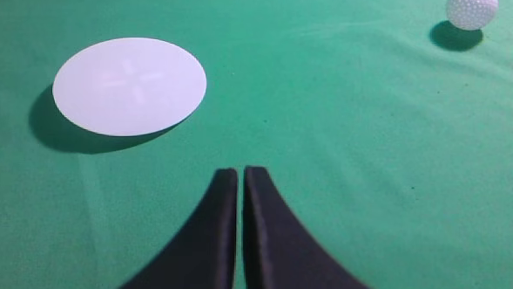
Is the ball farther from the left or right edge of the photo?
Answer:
left
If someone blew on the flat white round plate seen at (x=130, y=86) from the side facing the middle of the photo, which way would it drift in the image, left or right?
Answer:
left
